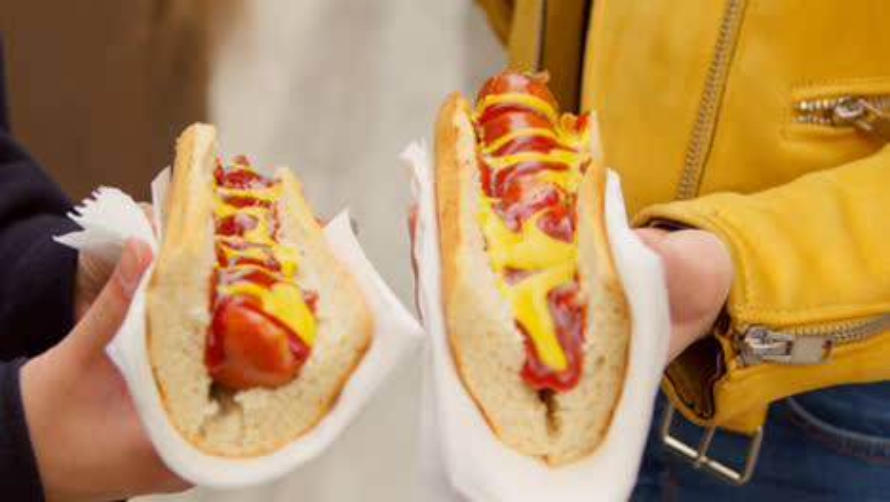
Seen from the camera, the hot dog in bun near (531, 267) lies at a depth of 33.0 cm.
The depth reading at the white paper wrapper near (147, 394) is 29.5 cm.
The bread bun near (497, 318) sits 31.3 cm from the camera.
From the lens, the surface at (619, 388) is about 31.3 cm away.
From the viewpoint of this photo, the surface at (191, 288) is 31.6 cm away.
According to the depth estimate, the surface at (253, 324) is 30.5 cm from the camera.
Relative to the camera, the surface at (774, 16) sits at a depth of 35.3 cm.
